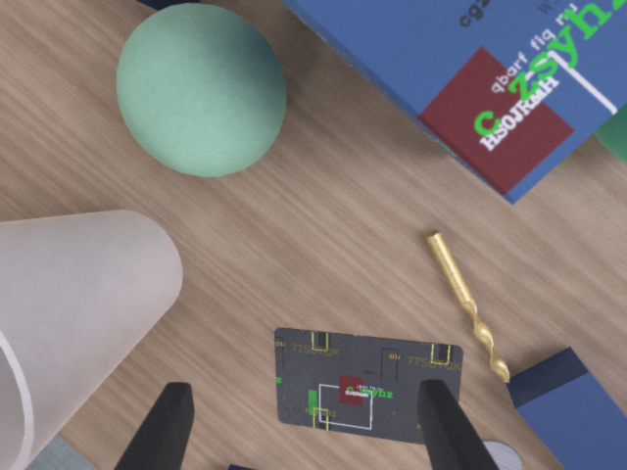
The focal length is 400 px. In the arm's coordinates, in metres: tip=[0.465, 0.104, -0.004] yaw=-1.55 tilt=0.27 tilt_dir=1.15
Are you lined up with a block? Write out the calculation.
Block: pixel (571, 413)
Going straight down, the gripper lands at: (347, 288)
Offset right in the picture ~ 0.089 m
Offset up in the picture ~ -0.035 m
Picture right, in the arm's axes = (cos(yaw), sin(yaw)) = (cos(-1.55), sin(-1.55)) = (0.021, -1.000)
Picture up, in the arm's axes = (-sin(yaw), cos(yaw)) = (1.000, 0.021)
Move = offset right * picture right + offset up * picture up = 0.089 * (0.021, -1.000) + (-0.035) * (1.000, 0.021) = (-0.033, -0.090) m
Goal = tip + move = (0.465, 0.104) + (-0.033, -0.090) = (0.432, 0.014) m
Distance to move = sqrt((-0.033)**2 + (-0.090)**2) = 0.096 m
Lined up (within 0.02 m)? 0.096 >= 0.02, so no
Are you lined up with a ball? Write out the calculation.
Ball: pixel (201, 89)
Going straight down, the gripper lands at: (347, 288)
Offset right in the picture ~ -0.036 m
Offset up in the picture ~ 0.081 m
Picture right, in the arm's axes = (cos(yaw), sin(yaw)) = (cos(-1.55), sin(-1.55)) = (0.021, -1.000)
Picture up, in the arm's axes = (-sin(yaw), cos(yaw)) = (1.000, 0.021)
Move = offset right * picture right + offset up * picture up = -0.036 * (0.021, -1.000) + 0.081 * (1.000, 0.021) = (0.080, 0.038) m
Goal = tip + move = (0.465, 0.104) + (0.080, 0.038) = (0.545, 0.142) m
Distance to move = sqrt(0.080**2 + 0.038**2) = 0.089 m
Lined up (within 0.02 m)? 0.089 >= 0.02, so no
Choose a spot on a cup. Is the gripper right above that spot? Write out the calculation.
Cup: pixel (72, 314)
Going straight down, the gripper lands at: (347, 288)
Offset right in the picture ~ -0.074 m
Offset up in the picture ~ 0.015 m, after correcting for the viewing angle (in raw pixels, the point is below the landing spot)
Picture right, in the arm's axes = (cos(yaw), sin(yaw)) = (cos(-1.55), sin(-1.55)) = (0.021, -1.000)
Picture up, in the arm's axes = (-sin(yaw), cos(yaw)) = (1.000, 0.021)
Move = offset right * picture right + offset up * picture up = -0.074 * (0.021, -1.000) + 0.015 * (1.000, 0.021) = (0.013, 0.074) m
Goal = tip + move = (0.465, 0.104) + (0.013, 0.074) = (0.478, 0.178) m
Distance to move = sqrt(0.013**2 + 0.074**2) = 0.075 m
Lined up (within 0.02 m)? 0.075 >= 0.02, so no
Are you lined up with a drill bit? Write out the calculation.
Drill bit: pixel (465, 301)
Going straight down, the gripper lands at: (347, 288)
Offset right in the picture ~ 0.049 m
Offset up in the picture ~ 0.002 m
Picture right, in the arm's axes = (cos(yaw), sin(yaw)) = (cos(-1.55), sin(-1.55)) = (0.021, -1.000)
Picture up, in the arm's axes = (-sin(yaw), cos(yaw)) = (1.000, 0.021)
Move = offset right * picture right + offset up * picture up = 0.049 * (0.021, -1.000) + 0.002 * (1.000, 0.021) = (0.003, -0.049) m
Goal = tip + move = (0.465, 0.104) + (0.003, -0.049) = (0.468, 0.055) m
Distance to move = sqrt(0.003**2 + (-0.049)**2) = 0.049 m
Lined up (within 0.02 m)? 0.049 >= 0.02, so no
